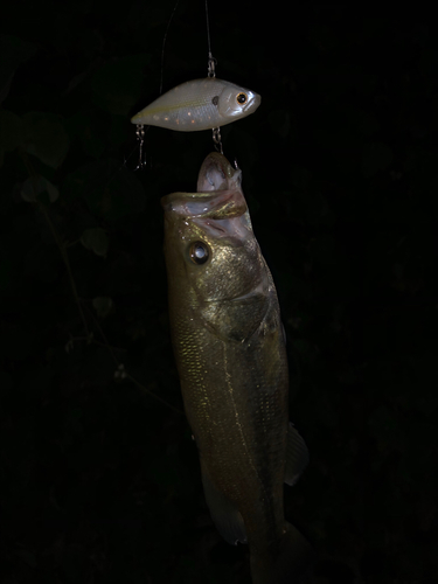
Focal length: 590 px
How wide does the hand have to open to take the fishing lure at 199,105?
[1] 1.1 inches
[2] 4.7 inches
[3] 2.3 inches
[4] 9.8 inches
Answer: 1
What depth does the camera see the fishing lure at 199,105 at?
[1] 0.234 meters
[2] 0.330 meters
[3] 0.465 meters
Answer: 2
